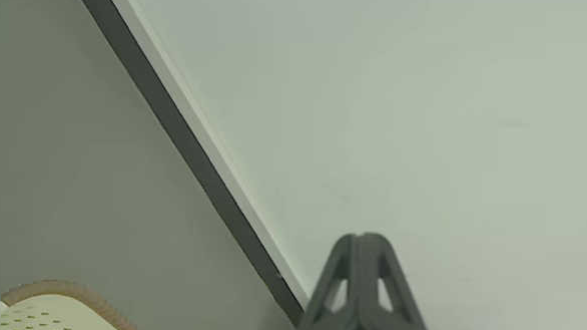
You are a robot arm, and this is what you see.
The range from the camera to the spot at (284,324) is 88.5 cm.
The camera is separated from the spot at (17,59) by 58.0 cm.
As the crow flies, the spot at (106,211) to the spot at (125,62) is 20.3 cm.
